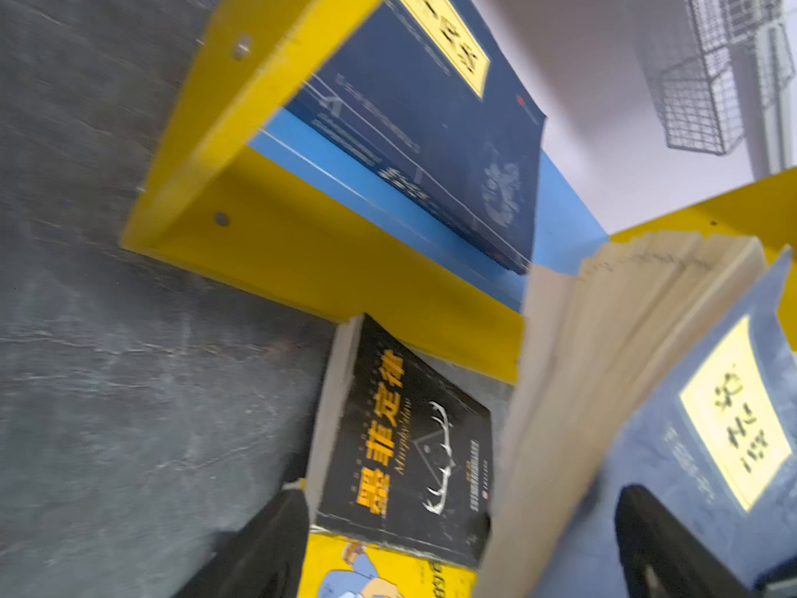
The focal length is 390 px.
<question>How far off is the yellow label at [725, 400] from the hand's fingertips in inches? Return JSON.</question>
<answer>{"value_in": 3.6}</answer>
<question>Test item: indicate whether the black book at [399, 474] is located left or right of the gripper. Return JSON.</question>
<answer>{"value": "left"}</answer>
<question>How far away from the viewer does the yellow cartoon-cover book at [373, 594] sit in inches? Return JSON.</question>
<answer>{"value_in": 10.3}</answer>
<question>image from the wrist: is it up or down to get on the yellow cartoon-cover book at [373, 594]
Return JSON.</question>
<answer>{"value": "down"}</answer>
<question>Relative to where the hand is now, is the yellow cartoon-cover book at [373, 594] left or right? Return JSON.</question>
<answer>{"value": "left"}</answer>
